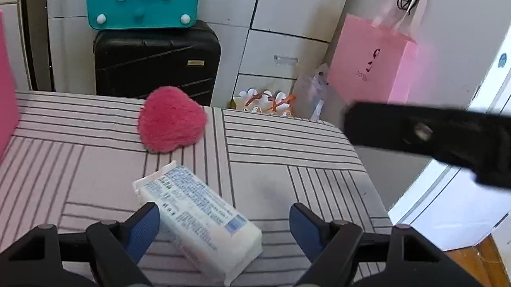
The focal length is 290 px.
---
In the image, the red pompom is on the left.
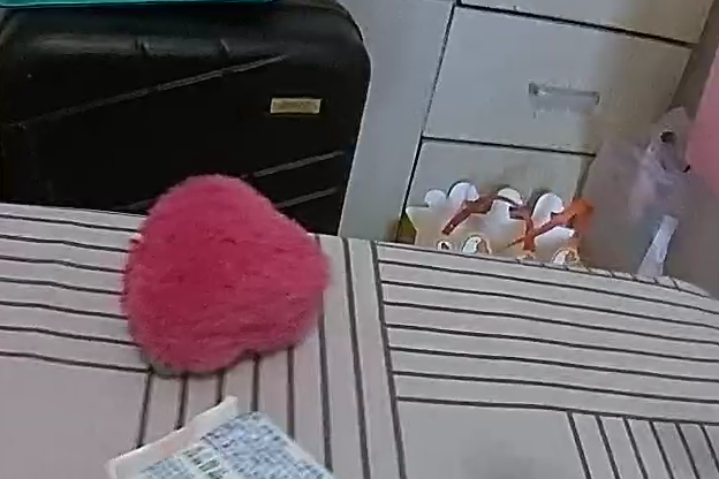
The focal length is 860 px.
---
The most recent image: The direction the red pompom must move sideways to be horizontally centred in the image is right.
